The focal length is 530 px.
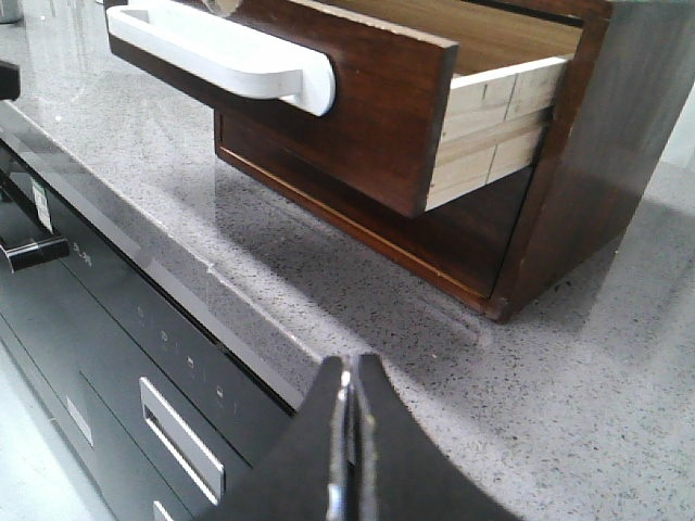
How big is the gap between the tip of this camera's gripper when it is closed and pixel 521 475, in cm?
19.1

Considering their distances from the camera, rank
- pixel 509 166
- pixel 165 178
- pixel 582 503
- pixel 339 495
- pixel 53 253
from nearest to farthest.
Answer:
pixel 339 495, pixel 582 503, pixel 509 166, pixel 165 178, pixel 53 253

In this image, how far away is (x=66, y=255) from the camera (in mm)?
705

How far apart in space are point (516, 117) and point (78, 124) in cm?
49.2

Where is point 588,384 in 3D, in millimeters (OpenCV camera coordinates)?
(146, 83, 330)

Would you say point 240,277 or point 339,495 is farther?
point 240,277

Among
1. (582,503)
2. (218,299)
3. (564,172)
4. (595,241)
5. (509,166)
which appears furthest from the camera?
(595,241)

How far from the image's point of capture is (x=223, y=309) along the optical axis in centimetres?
39.5

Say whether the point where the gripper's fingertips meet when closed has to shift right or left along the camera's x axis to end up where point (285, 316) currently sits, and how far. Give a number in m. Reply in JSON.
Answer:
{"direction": "left", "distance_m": 0.045}

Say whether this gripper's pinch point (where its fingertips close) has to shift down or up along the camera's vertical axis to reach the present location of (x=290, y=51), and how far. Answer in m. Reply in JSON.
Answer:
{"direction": "up", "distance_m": 0.129}

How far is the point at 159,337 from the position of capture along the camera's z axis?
0.552 m

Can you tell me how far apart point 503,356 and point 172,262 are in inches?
10.61

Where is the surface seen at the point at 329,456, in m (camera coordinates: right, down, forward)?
(-0.003, 0.029, 0.076)

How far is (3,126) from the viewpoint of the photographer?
2.219 ft

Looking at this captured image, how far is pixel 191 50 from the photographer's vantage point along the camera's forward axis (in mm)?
274

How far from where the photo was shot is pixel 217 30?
0.979 feet

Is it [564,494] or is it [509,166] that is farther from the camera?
[509,166]

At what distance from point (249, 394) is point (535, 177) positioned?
28.1 cm

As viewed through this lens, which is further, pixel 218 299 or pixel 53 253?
pixel 53 253

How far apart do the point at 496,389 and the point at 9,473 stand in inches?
51.69

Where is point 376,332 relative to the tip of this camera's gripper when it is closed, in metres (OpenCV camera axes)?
(0.016, 0.023, 0.231)

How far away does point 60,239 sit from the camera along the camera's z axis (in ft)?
2.301

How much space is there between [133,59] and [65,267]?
0.453 meters

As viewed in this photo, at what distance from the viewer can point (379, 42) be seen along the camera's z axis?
0.231 meters

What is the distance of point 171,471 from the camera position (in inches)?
26.35

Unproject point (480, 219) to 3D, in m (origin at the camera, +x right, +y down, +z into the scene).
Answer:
(0.085, -0.020, 0.353)

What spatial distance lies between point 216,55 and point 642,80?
274 mm
